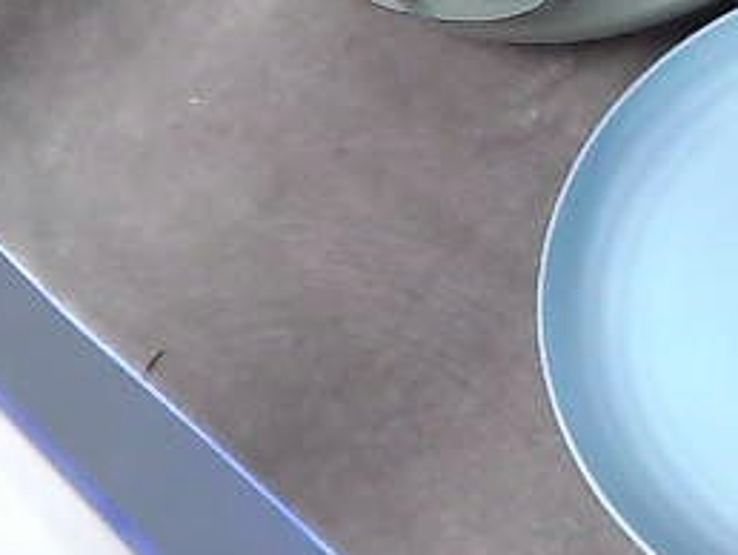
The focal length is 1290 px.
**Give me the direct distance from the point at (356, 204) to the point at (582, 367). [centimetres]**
11.4

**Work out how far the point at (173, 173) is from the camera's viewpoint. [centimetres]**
50.2

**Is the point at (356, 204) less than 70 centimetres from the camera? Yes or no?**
yes

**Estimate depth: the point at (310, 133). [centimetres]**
48.1

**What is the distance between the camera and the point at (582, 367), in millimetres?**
386

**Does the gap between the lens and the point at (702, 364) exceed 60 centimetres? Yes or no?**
no

